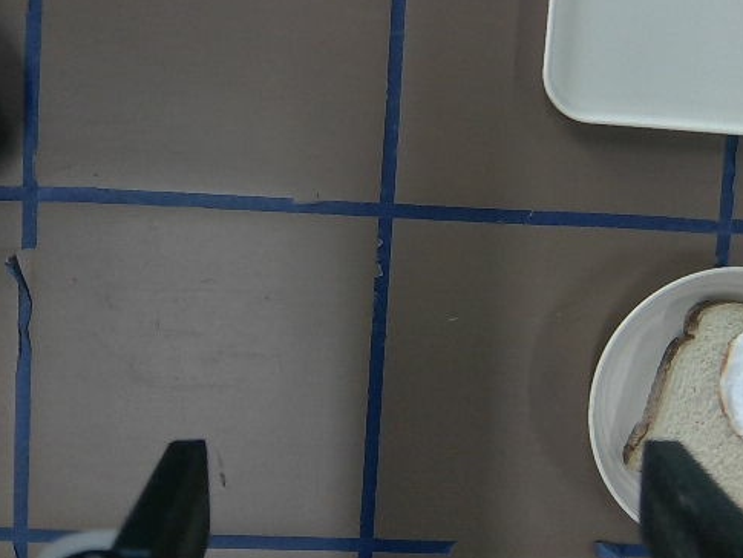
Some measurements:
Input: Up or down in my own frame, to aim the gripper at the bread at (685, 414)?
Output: Go down.
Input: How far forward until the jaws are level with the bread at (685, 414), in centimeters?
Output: The bread at (685, 414) is 31.8cm ahead.
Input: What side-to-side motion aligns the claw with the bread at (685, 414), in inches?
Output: Close to 8.1in right.
